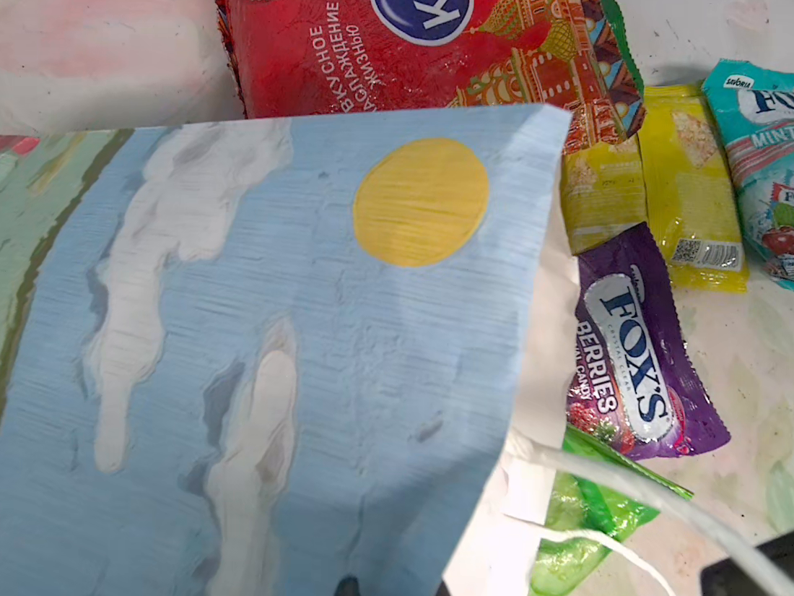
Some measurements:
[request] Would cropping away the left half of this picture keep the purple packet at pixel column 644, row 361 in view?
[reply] Yes
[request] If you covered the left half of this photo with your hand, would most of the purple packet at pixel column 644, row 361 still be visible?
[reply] Yes
